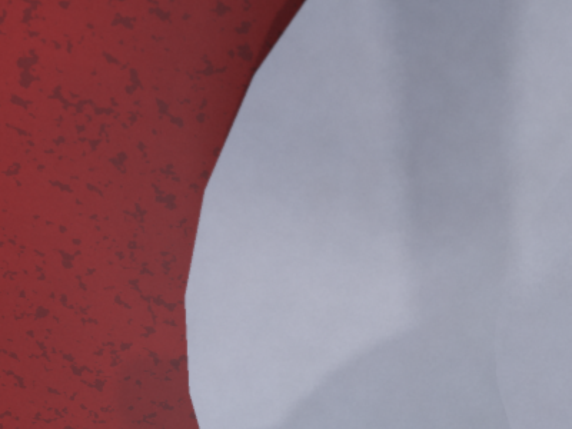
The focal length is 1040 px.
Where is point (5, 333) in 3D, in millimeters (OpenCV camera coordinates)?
(-47, 20, 181)

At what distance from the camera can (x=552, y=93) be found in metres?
0.13

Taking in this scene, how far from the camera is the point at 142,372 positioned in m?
0.18

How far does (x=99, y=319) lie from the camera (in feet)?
0.58

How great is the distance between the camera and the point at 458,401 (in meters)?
0.17

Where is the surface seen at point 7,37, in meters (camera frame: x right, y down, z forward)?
(-0.038, -0.024, 0.148)

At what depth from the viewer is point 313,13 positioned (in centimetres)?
11.7

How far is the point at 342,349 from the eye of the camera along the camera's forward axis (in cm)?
15.5

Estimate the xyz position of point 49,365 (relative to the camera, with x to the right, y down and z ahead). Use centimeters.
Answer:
(-4.0, 2.6, 18.4)

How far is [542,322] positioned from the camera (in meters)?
0.16

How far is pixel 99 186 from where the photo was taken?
0.525 ft

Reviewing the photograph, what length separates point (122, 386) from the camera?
0.18m
